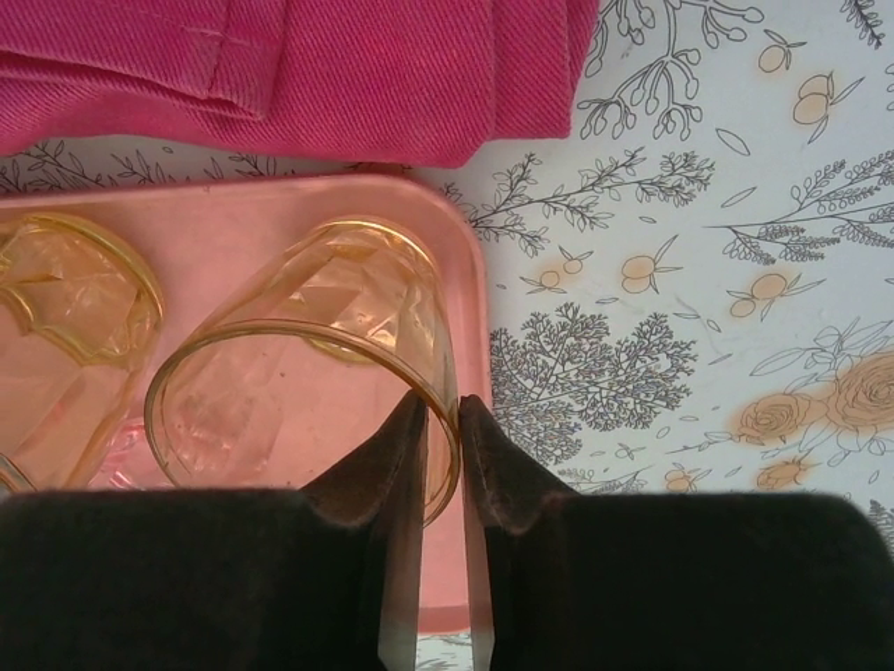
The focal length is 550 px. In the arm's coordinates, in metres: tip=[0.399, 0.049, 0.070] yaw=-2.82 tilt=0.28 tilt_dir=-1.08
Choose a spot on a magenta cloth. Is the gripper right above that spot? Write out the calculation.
Magenta cloth: pixel (280, 70)
Spot straight below the gripper: (452, 302)
Error right in the picture ≈ -0.043 m
Error up in the picture ≈ 0.077 m
Picture right, in the arm's axes = (cos(yaw), sin(yaw)) = (cos(-2.82), sin(-2.82)) = (-0.949, -0.316)
Picture up, in the arm's axes = (-sin(yaw), cos(yaw)) = (0.316, -0.949)
Move = error right × picture right + error up × picture up = -0.043 × (-0.949, -0.316) + 0.077 × (0.316, -0.949) = (0.065, -0.059) m
Goal = tip + move = (0.399, 0.049) + (0.065, -0.059) = (0.464, -0.010) m
Distance to move = √(0.065² + (-0.059)²) = 0.088 m
Lined up (within 0.02 m)? 0.088 ≥ 0.02, so no
